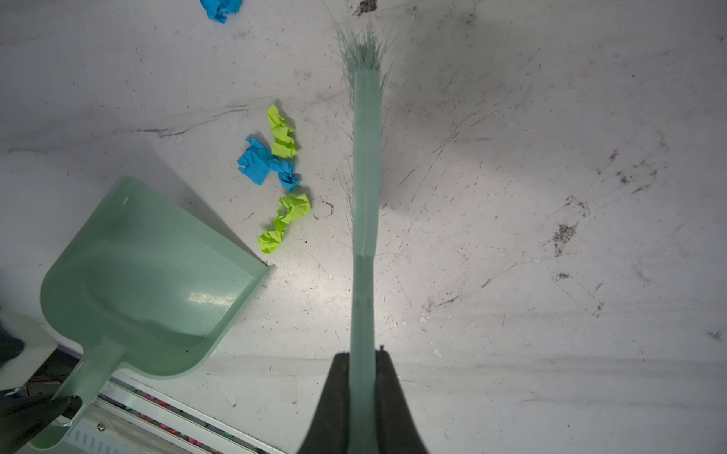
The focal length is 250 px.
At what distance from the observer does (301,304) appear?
0.26 meters

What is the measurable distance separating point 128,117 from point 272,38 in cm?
15.9

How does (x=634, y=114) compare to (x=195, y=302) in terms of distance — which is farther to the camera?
(x=195, y=302)

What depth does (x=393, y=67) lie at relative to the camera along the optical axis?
214 millimetres

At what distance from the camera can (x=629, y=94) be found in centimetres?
19.9

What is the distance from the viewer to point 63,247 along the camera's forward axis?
0.917ft

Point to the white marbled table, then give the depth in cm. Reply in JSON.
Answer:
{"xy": [531, 197], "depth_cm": 21.9}

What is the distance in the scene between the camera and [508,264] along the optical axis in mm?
230

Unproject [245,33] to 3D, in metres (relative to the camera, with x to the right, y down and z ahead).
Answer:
(-0.098, -0.151, 0.222)

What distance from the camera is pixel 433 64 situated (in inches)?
8.27

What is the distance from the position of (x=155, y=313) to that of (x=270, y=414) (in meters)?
0.16

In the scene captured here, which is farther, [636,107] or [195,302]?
[195,302]

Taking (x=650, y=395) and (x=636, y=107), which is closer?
(x=636, y=107)

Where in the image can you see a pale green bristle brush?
(365, 177)

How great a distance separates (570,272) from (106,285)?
424 mm

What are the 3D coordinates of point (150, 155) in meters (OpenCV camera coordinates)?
(-0.204, -0.059, 0.250)

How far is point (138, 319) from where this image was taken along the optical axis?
0.817 ft

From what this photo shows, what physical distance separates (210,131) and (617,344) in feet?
1.37

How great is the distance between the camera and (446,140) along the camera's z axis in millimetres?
219
